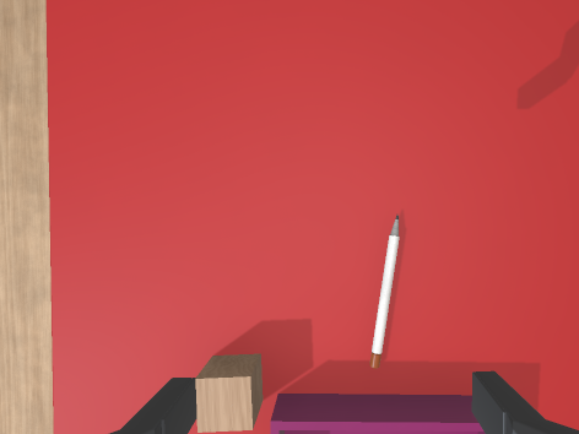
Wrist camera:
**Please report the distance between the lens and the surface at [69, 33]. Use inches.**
approximately 10.9 in

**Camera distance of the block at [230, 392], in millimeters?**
approximately 238 mm

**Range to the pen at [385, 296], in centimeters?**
approximately 25.1 cm

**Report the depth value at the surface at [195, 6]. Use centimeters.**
approximately 26.5 cm

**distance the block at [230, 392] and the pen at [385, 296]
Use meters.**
approximately 0.118 m

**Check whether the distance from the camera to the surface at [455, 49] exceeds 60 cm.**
no

